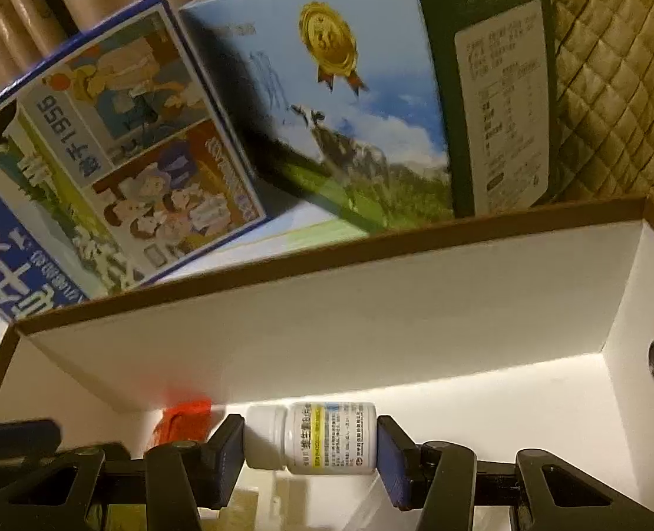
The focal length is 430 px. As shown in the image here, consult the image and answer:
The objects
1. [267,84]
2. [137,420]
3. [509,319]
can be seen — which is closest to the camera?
[509,319]

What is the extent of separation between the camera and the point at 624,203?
150 mm

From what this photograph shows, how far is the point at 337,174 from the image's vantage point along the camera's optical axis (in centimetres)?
32.9

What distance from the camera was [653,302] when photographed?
15.4 centimetres

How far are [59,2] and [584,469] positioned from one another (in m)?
1.563

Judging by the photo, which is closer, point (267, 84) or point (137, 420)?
point (137, 420)

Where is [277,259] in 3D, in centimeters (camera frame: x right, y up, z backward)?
(-2.1, 0.3, -18.3)

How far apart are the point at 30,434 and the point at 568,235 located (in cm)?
26.9

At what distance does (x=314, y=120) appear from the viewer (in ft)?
0.988

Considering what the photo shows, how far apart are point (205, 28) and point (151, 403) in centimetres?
29.7

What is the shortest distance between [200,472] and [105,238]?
1.018 ft

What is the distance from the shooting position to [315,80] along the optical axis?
26.5 cm

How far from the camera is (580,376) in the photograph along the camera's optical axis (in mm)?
220

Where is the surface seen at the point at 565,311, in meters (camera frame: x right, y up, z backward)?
(0.120, -0.020, -0.198)

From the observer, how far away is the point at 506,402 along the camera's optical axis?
0.226 meters

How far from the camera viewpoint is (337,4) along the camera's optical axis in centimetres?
20.1

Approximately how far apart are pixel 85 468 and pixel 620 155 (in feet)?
1.527

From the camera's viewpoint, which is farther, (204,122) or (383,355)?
(204,122)

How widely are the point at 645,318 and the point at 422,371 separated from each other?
12.6 cm

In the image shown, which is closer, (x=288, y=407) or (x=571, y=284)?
(x=288, y=407)

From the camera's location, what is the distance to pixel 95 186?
319 mm

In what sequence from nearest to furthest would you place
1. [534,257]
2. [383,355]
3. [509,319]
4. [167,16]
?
[534,257], [509,319], [383,355], [167,16]

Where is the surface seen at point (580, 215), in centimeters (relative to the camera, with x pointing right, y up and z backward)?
(10.1, 2.3, -15.6)
